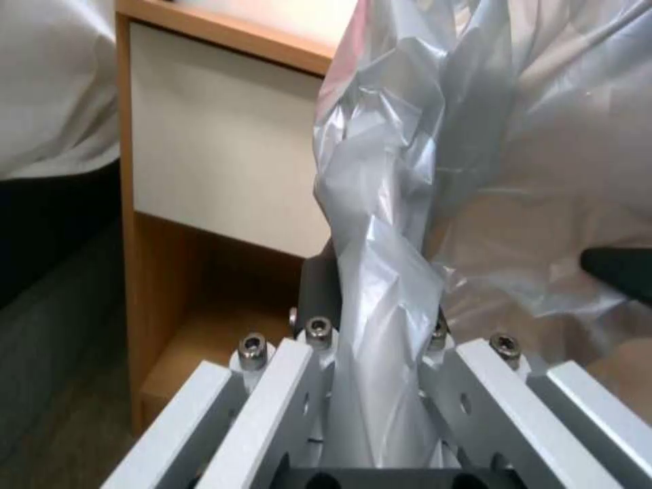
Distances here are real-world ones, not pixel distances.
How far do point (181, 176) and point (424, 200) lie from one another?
30.5cm

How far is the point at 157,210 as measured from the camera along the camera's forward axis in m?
0.368

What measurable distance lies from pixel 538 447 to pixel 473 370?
20 mm

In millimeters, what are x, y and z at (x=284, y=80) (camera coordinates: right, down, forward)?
(-41, -117, 315)

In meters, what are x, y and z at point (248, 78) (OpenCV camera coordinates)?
(-0.075, -0.119, 0.316)

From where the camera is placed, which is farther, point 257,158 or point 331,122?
point 257,158

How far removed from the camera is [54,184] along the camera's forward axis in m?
0.362

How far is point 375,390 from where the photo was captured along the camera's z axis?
3.57 inches

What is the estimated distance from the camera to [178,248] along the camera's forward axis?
51.5 centimetres

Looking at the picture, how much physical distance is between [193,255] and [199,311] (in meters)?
0.081

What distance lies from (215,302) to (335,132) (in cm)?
56.3

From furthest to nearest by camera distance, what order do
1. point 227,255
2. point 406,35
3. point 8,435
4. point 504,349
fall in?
point 227,255 > point 8,435 > point 406,35 > point 504,349

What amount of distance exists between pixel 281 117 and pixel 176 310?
35.6cm

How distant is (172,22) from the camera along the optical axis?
0.292 meters

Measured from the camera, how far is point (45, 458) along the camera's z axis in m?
0.440

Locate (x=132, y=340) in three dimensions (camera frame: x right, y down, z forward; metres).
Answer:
(-0.258, 0.096, 0.437)

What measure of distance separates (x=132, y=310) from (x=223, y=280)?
26.8 centimetres

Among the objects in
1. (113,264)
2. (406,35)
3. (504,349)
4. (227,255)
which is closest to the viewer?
(504,349)

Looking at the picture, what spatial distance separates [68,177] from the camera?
0.369 m

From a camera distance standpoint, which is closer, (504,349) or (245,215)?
(504,349)

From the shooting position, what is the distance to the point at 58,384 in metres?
0.494

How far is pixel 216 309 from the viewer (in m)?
0.622

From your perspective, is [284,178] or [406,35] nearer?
[406,35]
